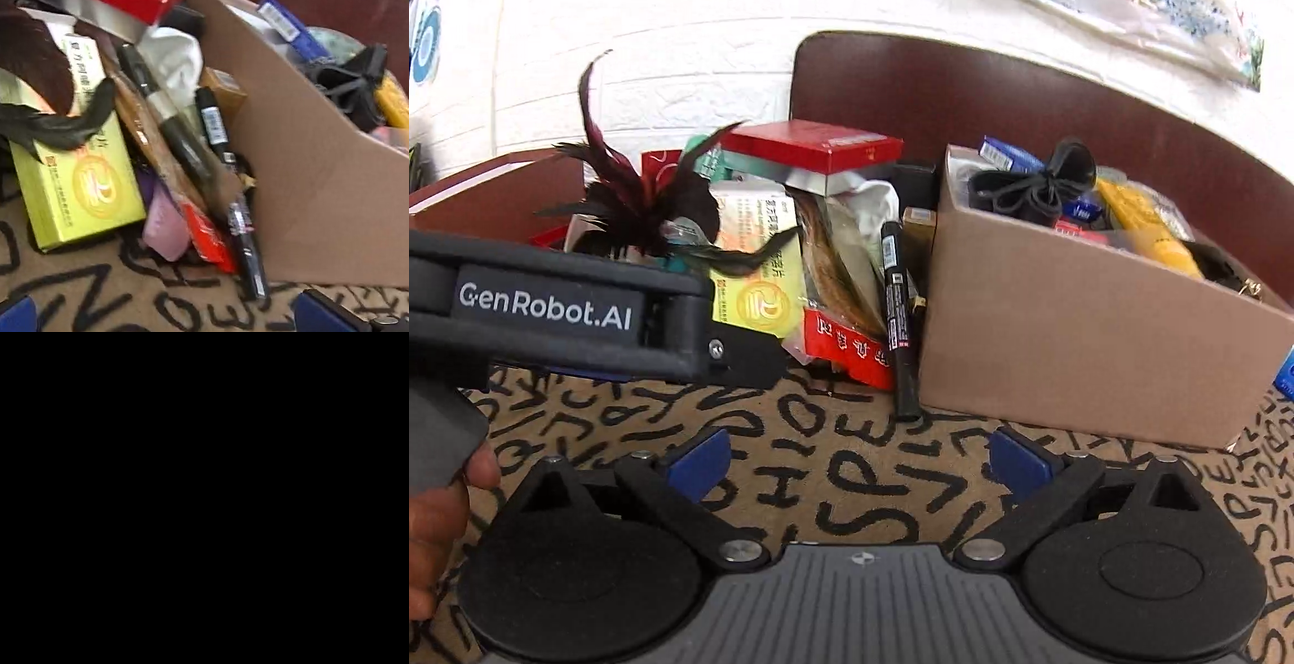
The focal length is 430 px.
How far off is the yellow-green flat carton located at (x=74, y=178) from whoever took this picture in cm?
21.7 centimetres
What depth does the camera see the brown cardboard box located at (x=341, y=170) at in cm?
23.0 centimetres
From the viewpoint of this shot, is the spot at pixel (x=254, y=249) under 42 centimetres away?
Yep
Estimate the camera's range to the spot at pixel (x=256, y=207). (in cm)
27.7 centimetres
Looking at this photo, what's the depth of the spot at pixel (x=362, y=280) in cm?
32.1 centimetres
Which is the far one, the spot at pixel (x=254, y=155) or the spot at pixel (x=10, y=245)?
The spot at pixel (x=254, y=155)
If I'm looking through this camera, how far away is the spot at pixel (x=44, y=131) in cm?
20.7 centimetres
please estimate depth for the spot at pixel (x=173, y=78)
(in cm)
29.1 centimetres
